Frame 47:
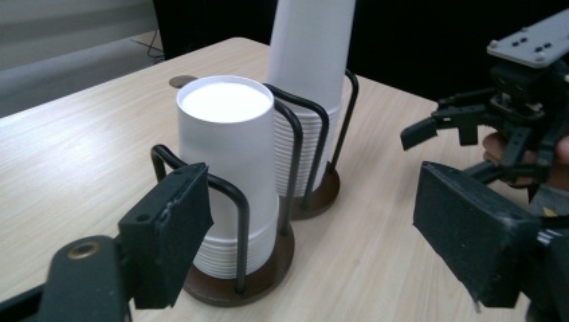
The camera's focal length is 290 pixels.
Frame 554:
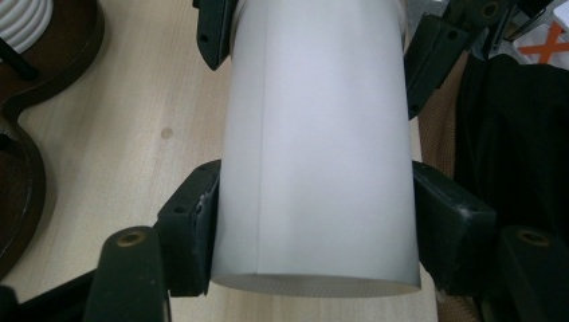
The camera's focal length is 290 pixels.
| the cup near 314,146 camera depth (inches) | 2.6 |
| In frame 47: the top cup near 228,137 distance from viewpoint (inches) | 5.9 |
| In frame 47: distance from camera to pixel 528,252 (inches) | 2.4 |
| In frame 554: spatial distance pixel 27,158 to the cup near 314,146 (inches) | 5.6 |
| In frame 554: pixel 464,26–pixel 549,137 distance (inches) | 8.2 |
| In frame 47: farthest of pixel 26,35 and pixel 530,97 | pixel 26,35 |
